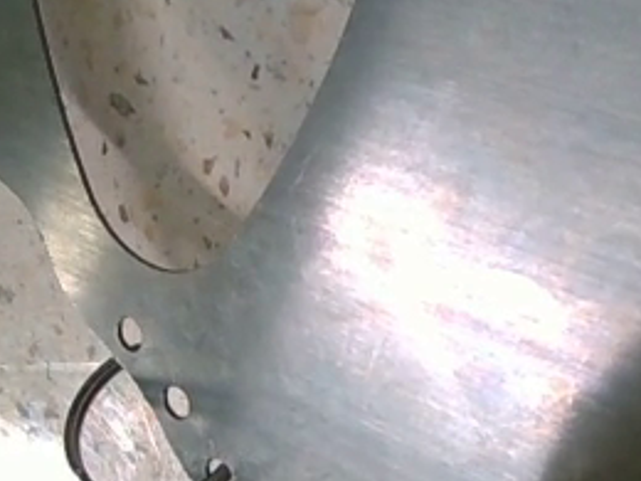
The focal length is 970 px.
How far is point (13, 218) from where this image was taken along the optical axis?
0.15m

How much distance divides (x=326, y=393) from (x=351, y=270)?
0.61 inches

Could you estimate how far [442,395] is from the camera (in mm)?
96

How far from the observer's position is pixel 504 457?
9.2cm

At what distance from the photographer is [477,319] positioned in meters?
0.09

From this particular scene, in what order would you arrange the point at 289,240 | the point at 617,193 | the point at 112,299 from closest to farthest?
the point at 617,193
the point at 289,240
the point at 112,299

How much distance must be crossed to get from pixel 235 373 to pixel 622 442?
0.163 ft

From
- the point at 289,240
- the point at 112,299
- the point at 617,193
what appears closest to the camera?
the point at 617,193

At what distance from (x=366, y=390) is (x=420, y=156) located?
0.088 feet

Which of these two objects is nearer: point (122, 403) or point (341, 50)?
point (341, 50)

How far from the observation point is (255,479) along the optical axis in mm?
119

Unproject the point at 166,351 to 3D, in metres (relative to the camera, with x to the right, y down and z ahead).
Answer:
(-0.019, 0.014, 0.125)

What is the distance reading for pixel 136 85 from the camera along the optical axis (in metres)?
0.12

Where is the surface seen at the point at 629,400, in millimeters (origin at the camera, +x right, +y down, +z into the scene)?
(27, 14, 81)

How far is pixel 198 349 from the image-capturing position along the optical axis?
12.0cm

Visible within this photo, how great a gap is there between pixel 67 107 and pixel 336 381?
5.6 cm

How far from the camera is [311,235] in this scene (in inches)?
4.04

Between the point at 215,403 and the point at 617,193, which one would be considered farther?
the point at 215,403

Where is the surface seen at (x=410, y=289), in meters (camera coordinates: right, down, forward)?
(0.009, 0.005, 0.095)

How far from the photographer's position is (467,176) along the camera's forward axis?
3.46 inches

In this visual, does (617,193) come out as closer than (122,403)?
Yes

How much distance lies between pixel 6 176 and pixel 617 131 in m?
0.10
